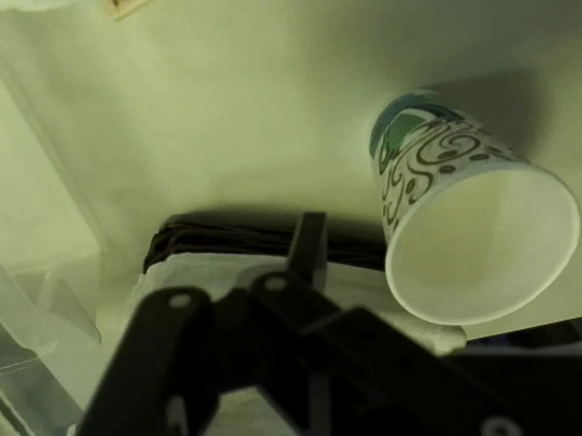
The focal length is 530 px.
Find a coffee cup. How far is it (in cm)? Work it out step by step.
Pixel: (472, 220)
Edges: (397, 301), (504, 143)
Apparent size = √((504 - 397)² + (301 - 143)²) = 191 px
True size ≈ 8.4 cm
Depth = focal length × true size / apparent size = 530 × 8.4 / 191 = 23.3 cm
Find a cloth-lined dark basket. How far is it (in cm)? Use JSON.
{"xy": [213, 238], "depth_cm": 30.8}
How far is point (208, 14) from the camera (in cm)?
26.2
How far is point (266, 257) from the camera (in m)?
0.294
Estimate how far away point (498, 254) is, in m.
0.258
